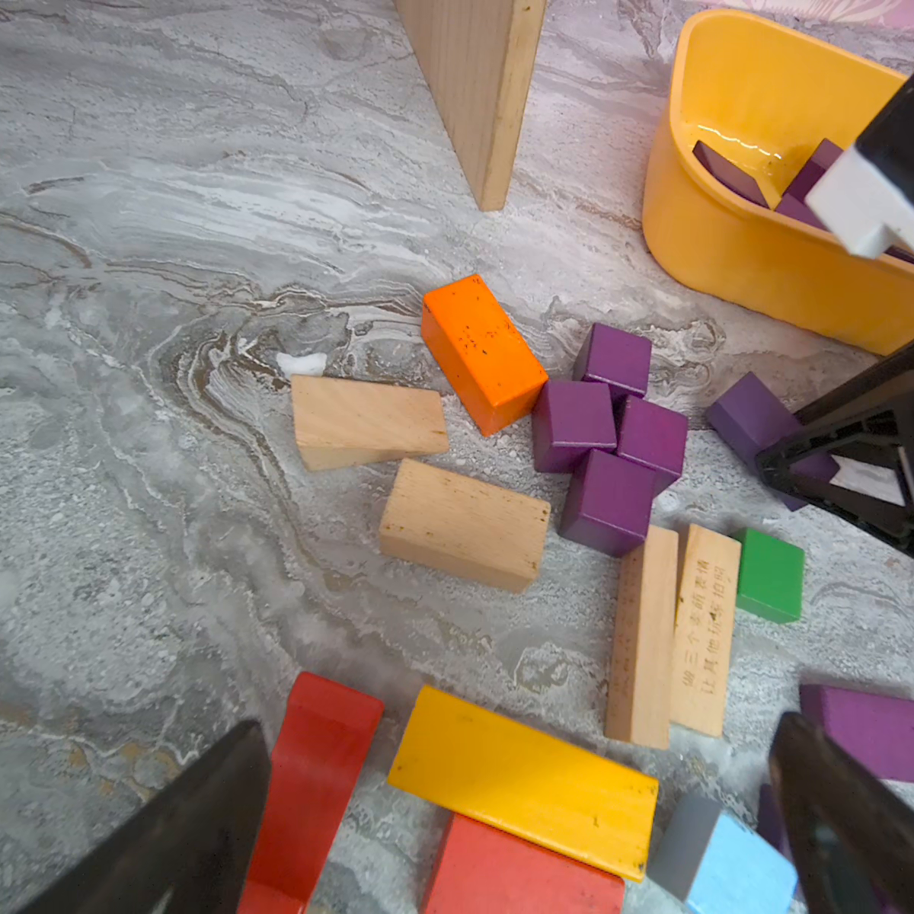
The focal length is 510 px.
- Is the target, the red block seen at (314,784), left or right of where the fingers are?
= left
- Is the target, the orange block seen at (480,353), left or right of where the fingers are?
= left
- Is the target, the green block seen at (771,573), left or right of where the fingers are?
= right
- How far should I advance the hand so its fingertips are level with the yellow block seen at (525,780)? (Unit: millimetres) Number only.
= 45
